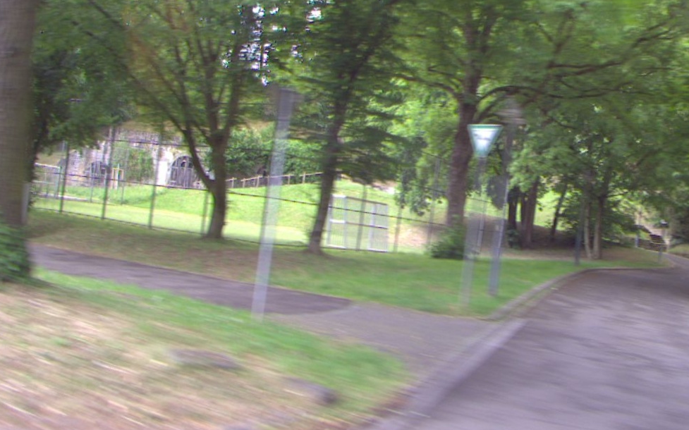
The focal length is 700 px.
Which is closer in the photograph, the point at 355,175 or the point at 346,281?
the point at 346,281

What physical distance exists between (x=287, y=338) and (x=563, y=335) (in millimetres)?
4712

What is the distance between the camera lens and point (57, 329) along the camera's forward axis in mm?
5782

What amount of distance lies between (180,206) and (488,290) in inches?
1680

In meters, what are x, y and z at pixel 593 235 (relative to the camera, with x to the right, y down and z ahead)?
(15.42, 1.17, 41.93)

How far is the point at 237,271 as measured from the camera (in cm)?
1499

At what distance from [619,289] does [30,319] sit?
1755 centimetres

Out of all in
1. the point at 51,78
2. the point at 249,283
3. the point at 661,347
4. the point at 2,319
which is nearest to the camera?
the point at 2,319

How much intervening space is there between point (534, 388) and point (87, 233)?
1521 centimetres

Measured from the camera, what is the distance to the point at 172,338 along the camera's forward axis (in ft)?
20.3

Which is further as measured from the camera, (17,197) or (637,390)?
(637,390)

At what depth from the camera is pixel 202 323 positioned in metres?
7.18

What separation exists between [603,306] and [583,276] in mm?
9027

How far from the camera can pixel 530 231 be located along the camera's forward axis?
145ft

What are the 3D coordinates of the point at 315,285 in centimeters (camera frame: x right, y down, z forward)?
(-53, 131, 1327)

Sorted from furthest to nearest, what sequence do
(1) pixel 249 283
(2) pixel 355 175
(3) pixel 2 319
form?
(2) pixel 355 175 > (1) pixel 249 283 > (3) pixel 2 319

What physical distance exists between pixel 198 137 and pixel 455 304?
1254 centimetres

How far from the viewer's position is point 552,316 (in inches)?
487

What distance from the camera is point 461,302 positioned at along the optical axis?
1180cm

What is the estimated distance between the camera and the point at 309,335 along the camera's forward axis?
8512 millimetres

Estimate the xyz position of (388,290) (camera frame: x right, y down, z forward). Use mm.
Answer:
(824, 1323, 12630)

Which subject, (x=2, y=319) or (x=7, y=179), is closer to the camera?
(x=2, y=319)

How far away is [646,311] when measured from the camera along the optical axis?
48.8 feet
